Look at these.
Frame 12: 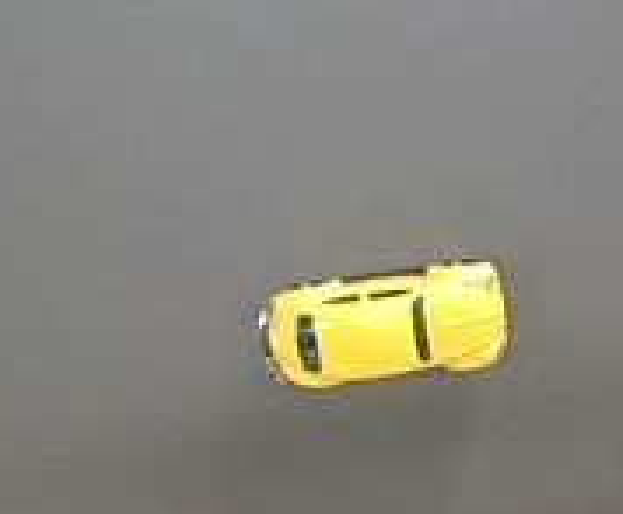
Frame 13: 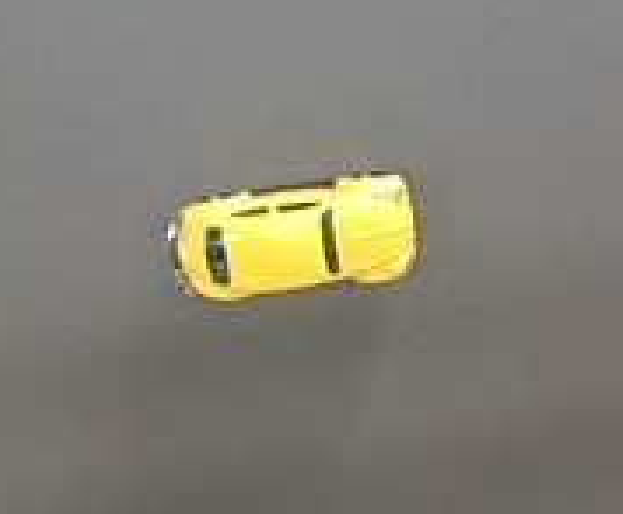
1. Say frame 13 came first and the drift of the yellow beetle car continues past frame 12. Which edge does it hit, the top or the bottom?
The bottom.
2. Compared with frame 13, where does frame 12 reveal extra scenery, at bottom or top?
Top.
